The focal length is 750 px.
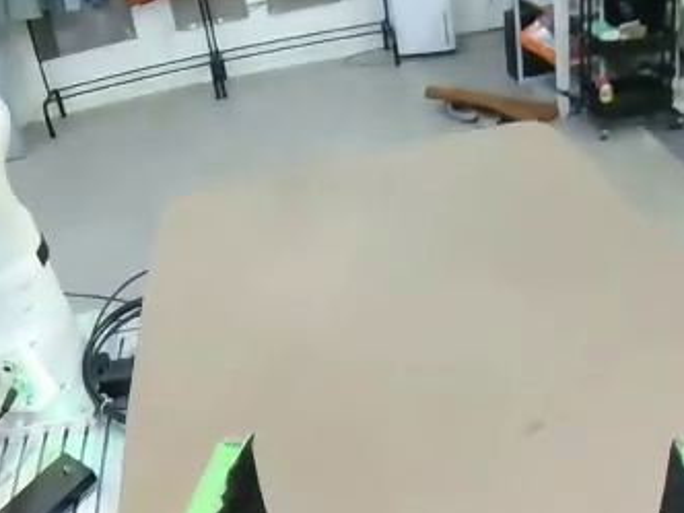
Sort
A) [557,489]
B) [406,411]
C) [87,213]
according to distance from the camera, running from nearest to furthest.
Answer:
[557,489], [406,411], [87,213]

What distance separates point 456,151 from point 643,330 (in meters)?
0.466

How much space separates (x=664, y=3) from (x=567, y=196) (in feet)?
7.420

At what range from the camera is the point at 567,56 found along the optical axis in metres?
2.924

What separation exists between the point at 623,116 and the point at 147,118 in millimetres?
2377

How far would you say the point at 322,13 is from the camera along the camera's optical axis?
158.37 inches

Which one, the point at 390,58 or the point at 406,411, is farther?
the point at 390,58

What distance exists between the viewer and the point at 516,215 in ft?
2.868

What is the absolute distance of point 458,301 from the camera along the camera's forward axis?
0.752 metres

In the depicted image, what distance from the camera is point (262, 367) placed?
2.357ft

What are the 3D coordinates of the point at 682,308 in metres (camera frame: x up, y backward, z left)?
(-0.052, -0.676, -0.332)

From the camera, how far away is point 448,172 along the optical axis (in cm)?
99.9

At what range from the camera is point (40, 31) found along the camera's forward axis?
12.461ft

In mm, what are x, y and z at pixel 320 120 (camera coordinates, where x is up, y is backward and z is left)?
(622, -3395, 105)

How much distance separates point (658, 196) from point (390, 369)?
202.7 cm

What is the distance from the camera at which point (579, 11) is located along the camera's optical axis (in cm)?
286.0

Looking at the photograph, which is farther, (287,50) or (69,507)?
(287,50)

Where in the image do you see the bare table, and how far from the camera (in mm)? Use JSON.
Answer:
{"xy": [446, 353], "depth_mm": 690}
